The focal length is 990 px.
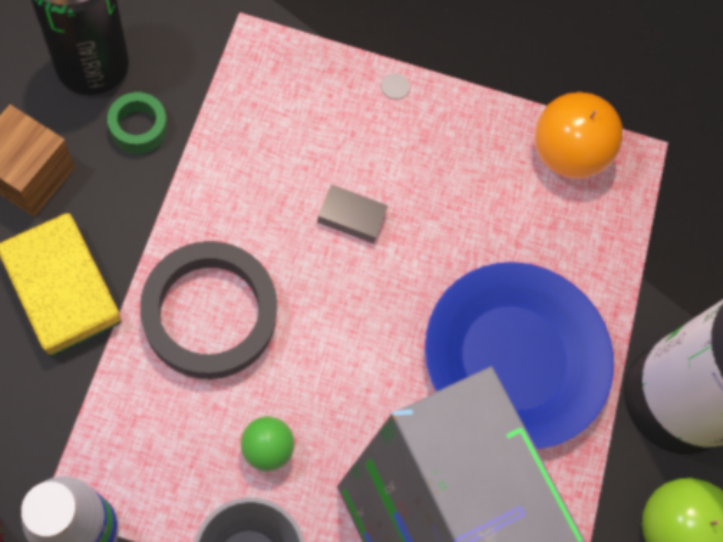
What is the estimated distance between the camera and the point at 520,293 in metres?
0.799

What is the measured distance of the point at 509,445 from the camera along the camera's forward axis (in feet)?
1.542

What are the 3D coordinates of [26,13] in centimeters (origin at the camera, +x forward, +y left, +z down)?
(84.3, 29.2, -22.4)

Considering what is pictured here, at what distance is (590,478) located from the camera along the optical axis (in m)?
0.767

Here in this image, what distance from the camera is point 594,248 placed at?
82.9 cm

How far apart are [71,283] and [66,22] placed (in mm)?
194

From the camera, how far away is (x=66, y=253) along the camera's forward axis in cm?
74.9

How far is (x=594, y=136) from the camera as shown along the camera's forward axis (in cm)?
79.1

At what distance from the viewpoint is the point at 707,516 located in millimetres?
706

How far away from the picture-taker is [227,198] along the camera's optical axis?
806mm

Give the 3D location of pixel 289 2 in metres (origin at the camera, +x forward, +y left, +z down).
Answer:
(1.389, 0.103, -0.381)

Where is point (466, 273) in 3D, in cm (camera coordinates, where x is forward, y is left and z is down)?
(78.8, -8.3, 0.1)

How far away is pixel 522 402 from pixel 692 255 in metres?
0.538

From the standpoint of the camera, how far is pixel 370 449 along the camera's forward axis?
555mm
